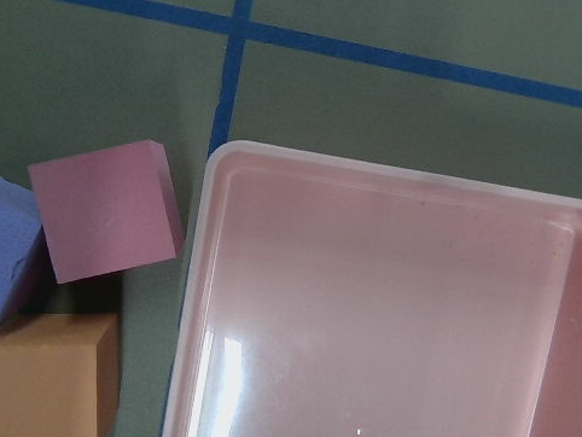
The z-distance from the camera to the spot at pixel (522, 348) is 0.360 m.
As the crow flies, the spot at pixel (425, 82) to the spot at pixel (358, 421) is 0.214 m.
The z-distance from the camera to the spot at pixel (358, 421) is 0.352 m.
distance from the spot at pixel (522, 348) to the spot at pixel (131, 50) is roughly 0.301 m
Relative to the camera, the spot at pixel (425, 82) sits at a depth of 0.339 m.
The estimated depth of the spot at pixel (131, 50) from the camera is 0.316 m.
